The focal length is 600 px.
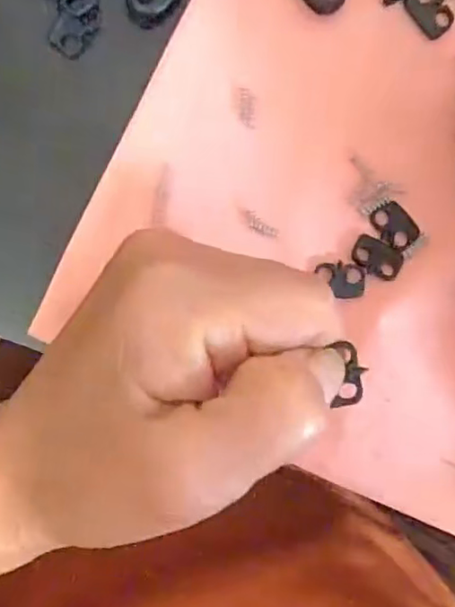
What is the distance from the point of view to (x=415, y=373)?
214 millimetres

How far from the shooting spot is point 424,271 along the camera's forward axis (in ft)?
0.705

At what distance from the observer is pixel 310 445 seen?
20.8cm

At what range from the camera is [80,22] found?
20.1 cm

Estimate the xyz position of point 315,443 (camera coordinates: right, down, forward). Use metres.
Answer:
(0.031, 0.049, 0.209)

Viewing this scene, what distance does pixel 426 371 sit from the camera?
21.5 centimetres

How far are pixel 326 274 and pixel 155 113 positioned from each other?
80 millimetres

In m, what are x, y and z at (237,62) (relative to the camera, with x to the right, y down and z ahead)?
(0.003, -0.082, 0.205)

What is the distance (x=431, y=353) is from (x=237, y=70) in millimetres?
120

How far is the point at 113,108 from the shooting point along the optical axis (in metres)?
0.202

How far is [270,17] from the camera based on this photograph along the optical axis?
0.205 meters

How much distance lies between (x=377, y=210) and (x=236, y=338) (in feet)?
0.328

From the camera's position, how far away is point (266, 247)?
8.24 inches

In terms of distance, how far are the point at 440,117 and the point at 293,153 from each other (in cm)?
5.4

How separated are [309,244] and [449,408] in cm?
7.9

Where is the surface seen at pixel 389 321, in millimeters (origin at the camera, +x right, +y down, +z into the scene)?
(57, 6, 212)

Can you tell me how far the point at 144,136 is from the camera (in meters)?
0.202
